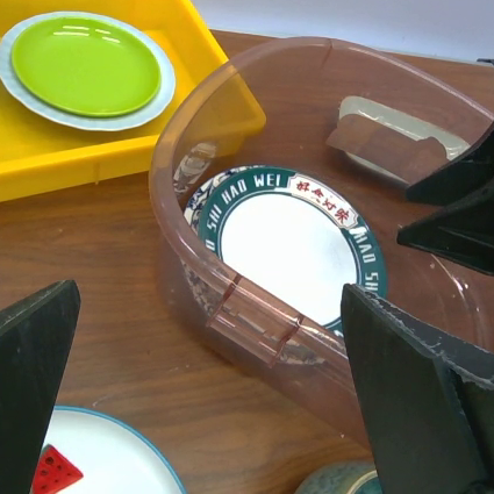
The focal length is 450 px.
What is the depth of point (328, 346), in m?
0.26
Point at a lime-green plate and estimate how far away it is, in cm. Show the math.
Location: (87, 66)
Endpoints: (12, 45), (158, 87)
Apparent size = sqrt((158 - 12)**2 + (87 - 45)**2) = 152 px
True size ~ 15.0 cm
Depth = focal length * true size / apparent size = 450 * 15.0 / 152 = 44.4 cm
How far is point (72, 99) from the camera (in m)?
0.45
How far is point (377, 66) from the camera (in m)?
0.45
